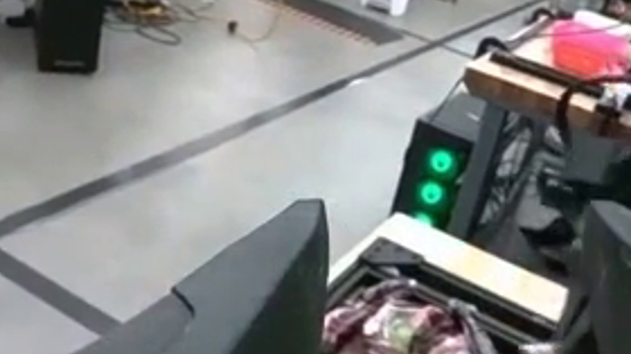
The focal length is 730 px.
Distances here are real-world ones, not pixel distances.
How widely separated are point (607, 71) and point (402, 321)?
4.535 ft

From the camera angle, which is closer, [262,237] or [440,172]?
[262,237]

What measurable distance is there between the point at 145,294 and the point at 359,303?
1498 mm

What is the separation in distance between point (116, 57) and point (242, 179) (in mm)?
1255

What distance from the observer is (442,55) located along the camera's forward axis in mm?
5045

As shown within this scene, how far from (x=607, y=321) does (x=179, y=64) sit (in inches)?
152.74

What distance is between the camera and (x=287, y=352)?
83 millimetres

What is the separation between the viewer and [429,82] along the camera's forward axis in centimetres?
445.3

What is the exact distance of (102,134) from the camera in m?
3.002

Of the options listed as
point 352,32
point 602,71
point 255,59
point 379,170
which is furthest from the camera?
point 352,32

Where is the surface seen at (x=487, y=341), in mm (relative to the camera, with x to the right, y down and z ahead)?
(176, 167, 743)

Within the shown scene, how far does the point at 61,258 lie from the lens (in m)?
2.235

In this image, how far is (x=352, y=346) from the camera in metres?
0.724

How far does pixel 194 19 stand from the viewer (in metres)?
4.567

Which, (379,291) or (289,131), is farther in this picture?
(289,131)

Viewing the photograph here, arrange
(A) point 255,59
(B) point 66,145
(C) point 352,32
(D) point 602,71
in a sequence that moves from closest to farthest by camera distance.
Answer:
(D) point 602,71, (B) point 66,145, (A) point 255,59, (C) point 352,32

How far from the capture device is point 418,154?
2419 mm

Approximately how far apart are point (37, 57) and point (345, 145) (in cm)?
145.6

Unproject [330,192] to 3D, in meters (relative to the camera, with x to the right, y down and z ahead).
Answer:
(0.066, 0.060, 2.945)

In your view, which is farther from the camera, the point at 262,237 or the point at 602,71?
the point at 602,71

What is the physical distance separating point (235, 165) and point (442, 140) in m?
0.978

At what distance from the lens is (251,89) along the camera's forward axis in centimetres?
374.8

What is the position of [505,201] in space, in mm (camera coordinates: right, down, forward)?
(700, 91, 2636)
